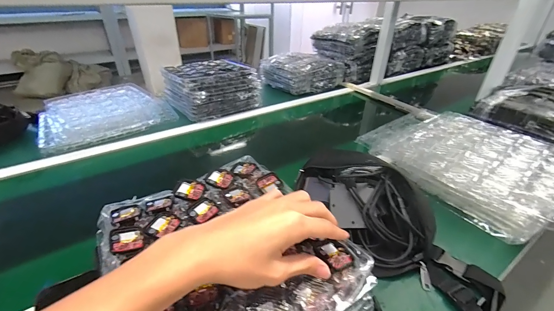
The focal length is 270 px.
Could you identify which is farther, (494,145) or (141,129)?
(141,129)

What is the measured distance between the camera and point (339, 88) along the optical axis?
118.7cm

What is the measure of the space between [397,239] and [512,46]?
812 mm

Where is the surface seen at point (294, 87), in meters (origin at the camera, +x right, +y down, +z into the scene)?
(0.071, -0.276, 1.076)

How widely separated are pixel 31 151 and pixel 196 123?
0.502m

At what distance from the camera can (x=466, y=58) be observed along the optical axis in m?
1.740

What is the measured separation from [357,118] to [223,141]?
753 millimetres

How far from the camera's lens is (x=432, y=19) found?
4.743 feet

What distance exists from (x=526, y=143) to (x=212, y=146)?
0.889m

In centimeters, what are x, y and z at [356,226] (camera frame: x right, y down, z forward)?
(13.1, 11.6, 43.8)

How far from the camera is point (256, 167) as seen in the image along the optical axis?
0.463 meters

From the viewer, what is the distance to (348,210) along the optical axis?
450 millimetres

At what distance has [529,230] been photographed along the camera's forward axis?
45.2cm

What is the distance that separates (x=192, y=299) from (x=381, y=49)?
122.6 cm

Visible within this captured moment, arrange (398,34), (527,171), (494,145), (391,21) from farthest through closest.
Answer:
(398,34), (391,21), (494,145), (527,171)

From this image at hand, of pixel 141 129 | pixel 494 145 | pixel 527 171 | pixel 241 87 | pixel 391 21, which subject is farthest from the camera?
pixel 391 21

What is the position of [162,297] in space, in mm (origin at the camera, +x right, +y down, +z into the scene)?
(-85, 105, 198)

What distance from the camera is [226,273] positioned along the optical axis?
225 millimetres

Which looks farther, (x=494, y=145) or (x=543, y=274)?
(x=543, y=274)

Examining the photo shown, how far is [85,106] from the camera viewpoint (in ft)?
2.725

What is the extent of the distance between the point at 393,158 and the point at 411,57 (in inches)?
40.80

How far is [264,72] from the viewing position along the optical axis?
1.208 metres

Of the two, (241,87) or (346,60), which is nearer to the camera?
(241,87)
